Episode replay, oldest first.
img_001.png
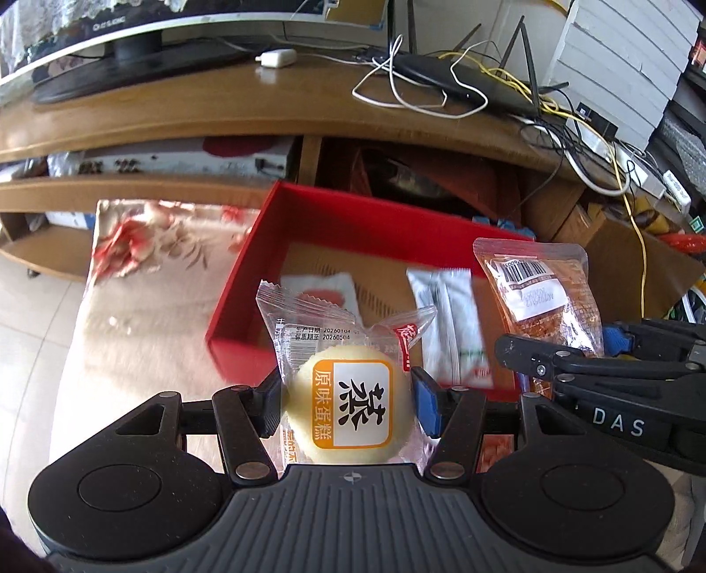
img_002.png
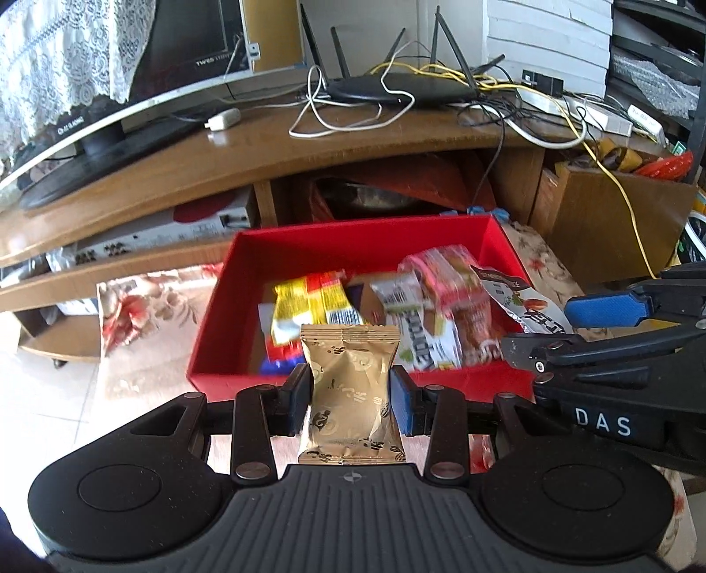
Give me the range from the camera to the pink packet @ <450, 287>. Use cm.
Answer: 27
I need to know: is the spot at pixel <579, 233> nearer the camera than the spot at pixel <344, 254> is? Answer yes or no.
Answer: no
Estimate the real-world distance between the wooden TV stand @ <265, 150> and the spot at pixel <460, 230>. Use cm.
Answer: 24
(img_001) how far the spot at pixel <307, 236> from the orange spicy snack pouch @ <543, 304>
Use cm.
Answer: 25
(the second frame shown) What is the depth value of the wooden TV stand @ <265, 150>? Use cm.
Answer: 35
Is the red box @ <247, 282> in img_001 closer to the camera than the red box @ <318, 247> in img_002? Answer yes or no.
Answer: yes
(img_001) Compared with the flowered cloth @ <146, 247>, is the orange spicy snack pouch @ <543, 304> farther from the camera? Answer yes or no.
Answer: no
